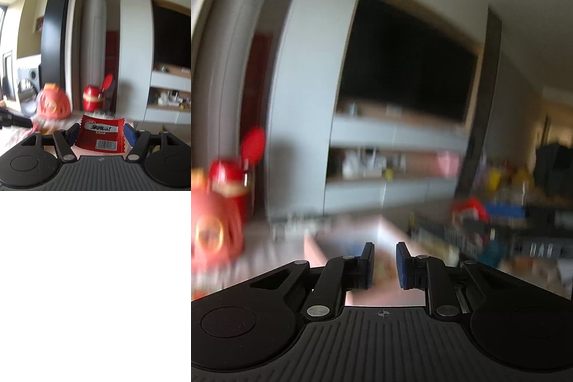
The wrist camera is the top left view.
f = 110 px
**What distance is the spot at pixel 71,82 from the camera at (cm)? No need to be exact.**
Close to 124 centimeters.

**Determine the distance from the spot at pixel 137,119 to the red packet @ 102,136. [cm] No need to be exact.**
About 164 centimeters apart.

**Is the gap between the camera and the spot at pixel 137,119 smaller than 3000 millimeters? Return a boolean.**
true

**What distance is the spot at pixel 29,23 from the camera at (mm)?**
Somewhere near 1454 millimeters.

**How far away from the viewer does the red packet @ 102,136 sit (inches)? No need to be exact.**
I'd say 5 inches.

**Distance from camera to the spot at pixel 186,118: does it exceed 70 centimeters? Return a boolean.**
true

